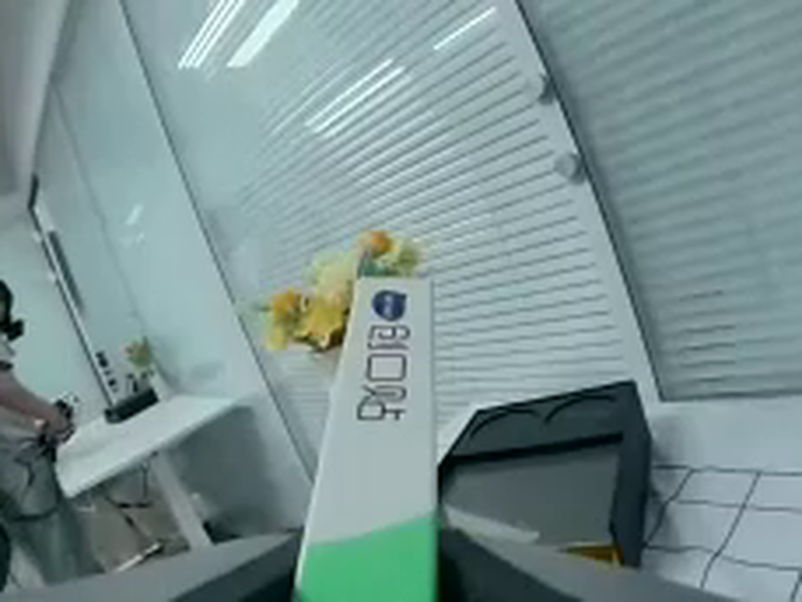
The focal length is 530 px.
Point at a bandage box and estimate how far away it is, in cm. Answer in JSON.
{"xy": [365, 509], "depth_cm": 9.8}
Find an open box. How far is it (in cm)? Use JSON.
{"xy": [551, 453], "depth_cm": 50.7}
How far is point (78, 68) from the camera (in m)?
1.833
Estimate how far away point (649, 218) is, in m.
0.599
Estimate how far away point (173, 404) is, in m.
2.089
